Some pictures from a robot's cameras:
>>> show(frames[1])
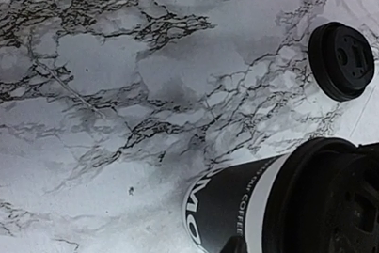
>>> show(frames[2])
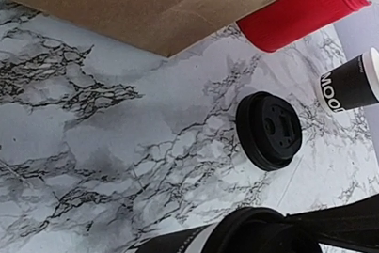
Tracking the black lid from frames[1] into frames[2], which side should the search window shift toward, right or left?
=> left
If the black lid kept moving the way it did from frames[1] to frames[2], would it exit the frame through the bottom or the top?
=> the bottom
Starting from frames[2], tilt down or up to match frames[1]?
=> down
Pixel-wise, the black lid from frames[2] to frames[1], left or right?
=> right
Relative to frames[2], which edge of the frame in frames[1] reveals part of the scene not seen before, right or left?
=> left
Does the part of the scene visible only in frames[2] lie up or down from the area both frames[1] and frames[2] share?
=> up
